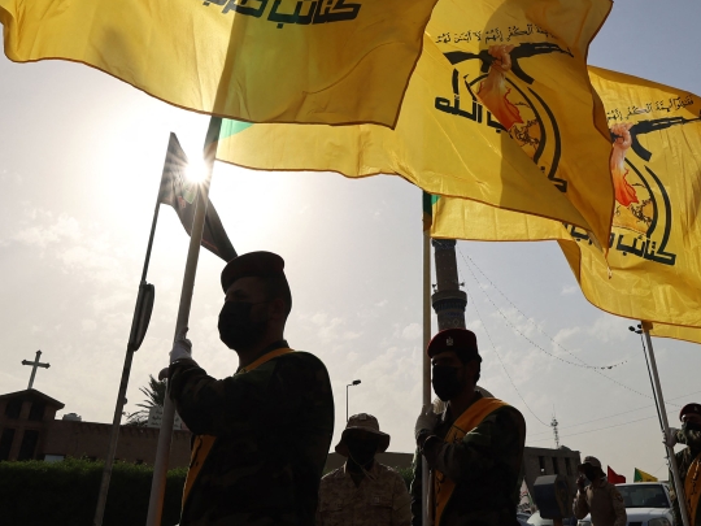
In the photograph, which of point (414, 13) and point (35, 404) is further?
point (35, 404)

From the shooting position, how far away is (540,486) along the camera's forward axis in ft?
76.9

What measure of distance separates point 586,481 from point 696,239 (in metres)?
4.59

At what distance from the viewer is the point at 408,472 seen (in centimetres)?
3177

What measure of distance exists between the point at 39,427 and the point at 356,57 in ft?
108

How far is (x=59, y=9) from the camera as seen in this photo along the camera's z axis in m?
3.32

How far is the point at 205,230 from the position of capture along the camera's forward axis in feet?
13.4

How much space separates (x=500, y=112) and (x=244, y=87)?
2090mm

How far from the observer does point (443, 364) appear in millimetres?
4084

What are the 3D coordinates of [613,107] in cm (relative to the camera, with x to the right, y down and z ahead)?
(248, -147, 643)

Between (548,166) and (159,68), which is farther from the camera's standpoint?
(548,166)

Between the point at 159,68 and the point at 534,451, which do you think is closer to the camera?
the point at 159,68

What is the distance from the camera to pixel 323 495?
557 cm

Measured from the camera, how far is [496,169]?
4.49 metres

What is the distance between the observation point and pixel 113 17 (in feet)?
11.0

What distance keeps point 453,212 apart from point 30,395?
31.1 m

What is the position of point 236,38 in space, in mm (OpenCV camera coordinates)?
(-578, -1151, 3469)

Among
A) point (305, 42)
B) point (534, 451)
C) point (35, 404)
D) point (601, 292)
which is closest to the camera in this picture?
point (305, 42)

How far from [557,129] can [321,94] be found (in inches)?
88.5

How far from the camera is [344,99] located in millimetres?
3397

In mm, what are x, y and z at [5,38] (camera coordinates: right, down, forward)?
(-1598, -1045, 3152)

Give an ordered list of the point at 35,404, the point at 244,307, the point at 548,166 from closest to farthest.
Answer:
the point at 244,307
the point at 548,166
the point at 35,404

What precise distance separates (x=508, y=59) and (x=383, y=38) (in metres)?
1.75
